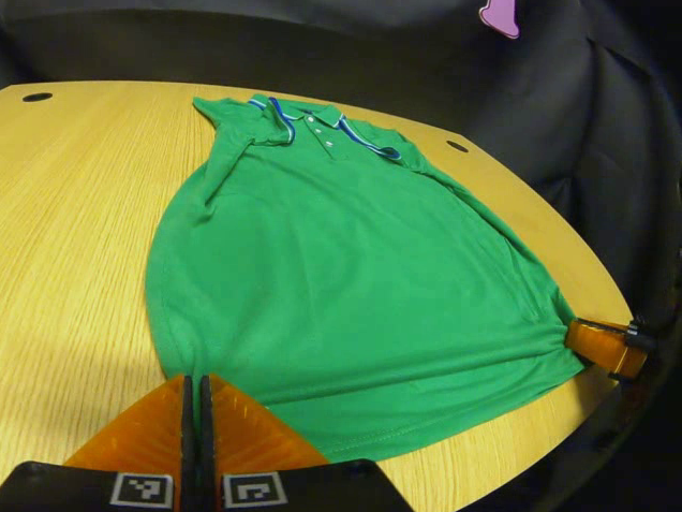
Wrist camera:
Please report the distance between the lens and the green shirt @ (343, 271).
about 23.6 cm
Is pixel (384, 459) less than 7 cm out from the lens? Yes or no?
no
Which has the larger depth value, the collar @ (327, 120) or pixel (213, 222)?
the collar @ (327, 120)
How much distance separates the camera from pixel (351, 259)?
about 24.8 cm
